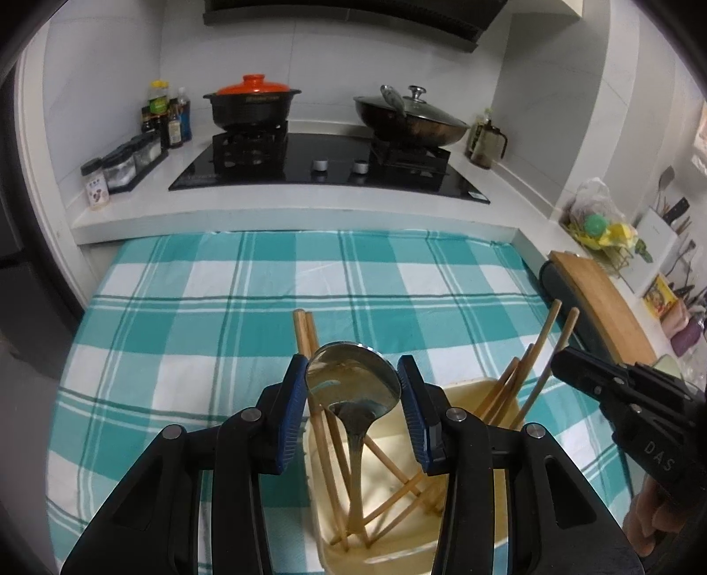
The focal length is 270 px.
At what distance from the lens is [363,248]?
18.70 inches

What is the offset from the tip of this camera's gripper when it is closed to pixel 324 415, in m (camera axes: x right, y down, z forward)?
(-0.016, 0.040, 0.025)

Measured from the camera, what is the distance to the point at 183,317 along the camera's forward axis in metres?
0.33

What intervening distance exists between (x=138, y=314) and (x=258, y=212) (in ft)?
0.86

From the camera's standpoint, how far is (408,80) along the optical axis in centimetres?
74.0

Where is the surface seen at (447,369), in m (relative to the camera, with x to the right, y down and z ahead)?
(0.125, 0.100, 0.332)

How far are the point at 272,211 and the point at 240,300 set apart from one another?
0.17m

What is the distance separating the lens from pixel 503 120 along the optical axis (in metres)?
0.77

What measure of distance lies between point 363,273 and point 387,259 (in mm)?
60

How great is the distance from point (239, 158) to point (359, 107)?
329mm

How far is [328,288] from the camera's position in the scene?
40.1 cm

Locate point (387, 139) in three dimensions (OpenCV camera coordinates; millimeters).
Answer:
(94, -403, 631)

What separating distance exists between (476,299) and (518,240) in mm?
250

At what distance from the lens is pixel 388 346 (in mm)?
346

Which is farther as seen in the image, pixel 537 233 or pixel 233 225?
pixel 537 233

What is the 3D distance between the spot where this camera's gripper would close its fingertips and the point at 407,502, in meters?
0.20

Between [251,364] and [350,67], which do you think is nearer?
[251,364]

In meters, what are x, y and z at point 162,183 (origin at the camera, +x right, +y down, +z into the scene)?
(-0.431, -0.249, 0.478)

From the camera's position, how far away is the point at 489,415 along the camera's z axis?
0.560 feet

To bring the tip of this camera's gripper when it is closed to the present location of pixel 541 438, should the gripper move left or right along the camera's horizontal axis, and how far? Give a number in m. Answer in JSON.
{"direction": "right", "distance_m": 0.057}

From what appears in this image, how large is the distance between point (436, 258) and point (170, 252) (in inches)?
19.15

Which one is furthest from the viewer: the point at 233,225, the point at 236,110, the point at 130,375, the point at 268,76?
the point at 268,76

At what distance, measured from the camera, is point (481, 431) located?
0.07m

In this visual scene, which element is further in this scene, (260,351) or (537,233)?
(537,233)

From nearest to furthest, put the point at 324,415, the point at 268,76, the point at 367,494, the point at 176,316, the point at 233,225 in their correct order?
the point at 324,415 → the point at 367,494 → the point at 176,316 → the point at 233,225 → the point at 268,76

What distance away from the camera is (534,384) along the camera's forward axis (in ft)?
1.07

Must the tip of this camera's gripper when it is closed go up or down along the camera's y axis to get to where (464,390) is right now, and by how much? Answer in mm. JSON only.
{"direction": "down", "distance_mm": 39}
